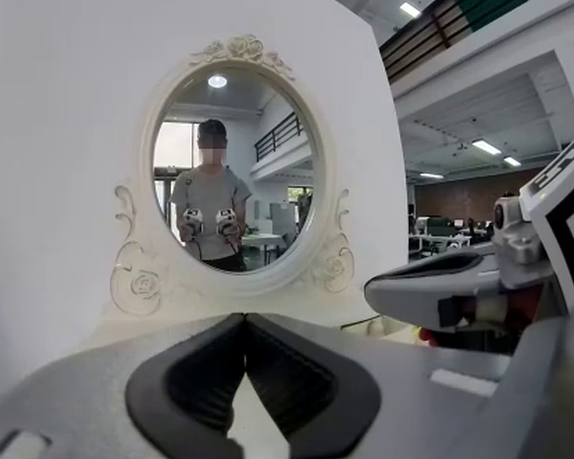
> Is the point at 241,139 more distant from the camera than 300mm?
yes
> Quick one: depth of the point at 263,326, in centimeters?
9.5cm
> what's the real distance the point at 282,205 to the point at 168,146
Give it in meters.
0.335m
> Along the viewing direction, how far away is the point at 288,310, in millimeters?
550mm
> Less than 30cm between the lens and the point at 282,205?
no
